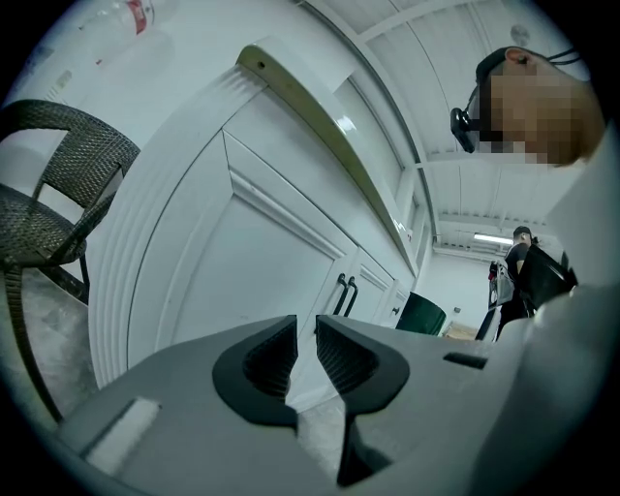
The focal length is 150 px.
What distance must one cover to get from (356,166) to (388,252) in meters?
0.29

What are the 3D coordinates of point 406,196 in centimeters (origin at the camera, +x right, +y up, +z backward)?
(142.5, 72.1, -185.3)

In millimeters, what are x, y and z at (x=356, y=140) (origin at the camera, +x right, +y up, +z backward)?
(76, 165, -196)

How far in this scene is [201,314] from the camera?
0.14 metres

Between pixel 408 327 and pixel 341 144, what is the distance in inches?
44.85

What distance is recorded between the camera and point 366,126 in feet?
4.34

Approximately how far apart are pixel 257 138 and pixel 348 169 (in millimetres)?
159

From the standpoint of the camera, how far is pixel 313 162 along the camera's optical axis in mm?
194

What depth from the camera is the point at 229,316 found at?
15.7cm

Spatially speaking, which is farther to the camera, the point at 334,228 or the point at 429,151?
the point at 429,151

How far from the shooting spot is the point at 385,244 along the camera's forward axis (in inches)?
14.90

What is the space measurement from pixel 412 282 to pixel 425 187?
9.144 feet

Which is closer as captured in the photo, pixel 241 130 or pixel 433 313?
pixel 241 130

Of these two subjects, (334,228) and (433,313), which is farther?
(433,313)

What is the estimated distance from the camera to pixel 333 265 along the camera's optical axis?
26.1cm

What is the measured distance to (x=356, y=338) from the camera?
70 millimetres

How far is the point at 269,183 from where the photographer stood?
0.530 ft

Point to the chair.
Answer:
(58,185)
